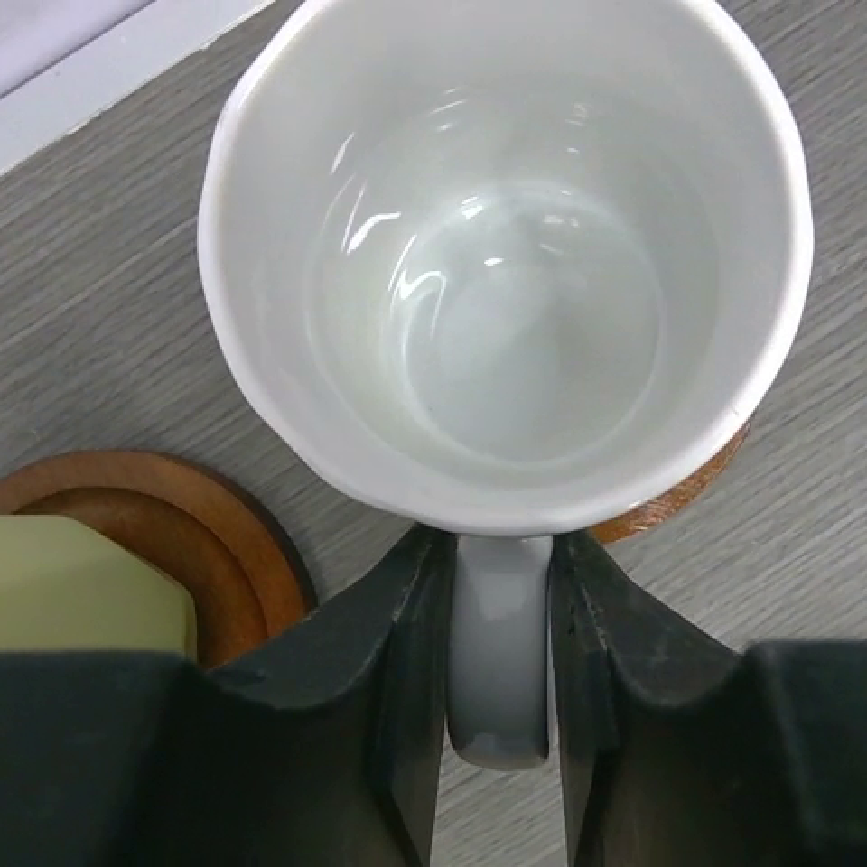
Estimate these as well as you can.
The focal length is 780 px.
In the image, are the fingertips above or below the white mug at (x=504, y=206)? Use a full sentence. The fingertips appear below the white mug at (x=504, y=206) in the image.
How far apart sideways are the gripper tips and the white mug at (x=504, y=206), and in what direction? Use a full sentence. Measured sideways from the fingers, the position of the white mug is 0.1 cm to the right.
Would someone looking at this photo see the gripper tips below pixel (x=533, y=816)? No.
